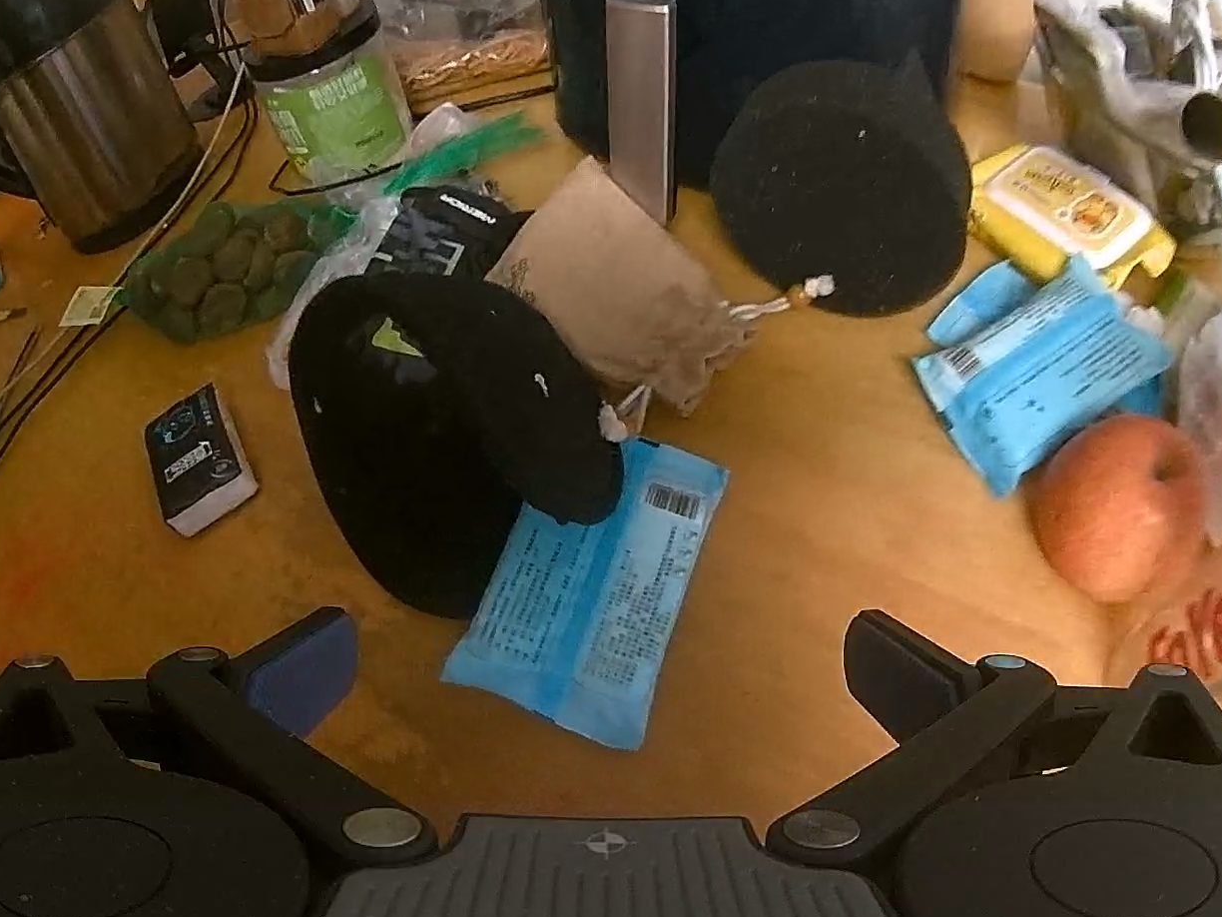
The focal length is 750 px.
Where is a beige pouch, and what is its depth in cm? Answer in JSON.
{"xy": [614, 280], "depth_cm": 36.1}
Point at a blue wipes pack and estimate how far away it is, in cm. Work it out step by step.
Pixel: (595, 609)
Endpoints: (506, 543), (679, 613)
Size in pixels = √((679 − 506)² + (613 − 543)²) = 187 px
Actual size ≈ 7.3 cm
Depth = focal length × actual size / size in pixels = 750 × 7.3 / 187 = 29.3 cm
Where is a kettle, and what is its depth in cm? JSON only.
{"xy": [65, 79], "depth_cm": 40.1}
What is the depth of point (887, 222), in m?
0.31
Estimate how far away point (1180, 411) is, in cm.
29.0
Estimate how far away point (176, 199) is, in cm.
52.8
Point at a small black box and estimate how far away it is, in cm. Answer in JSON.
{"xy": [200, 460], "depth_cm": 33.7}
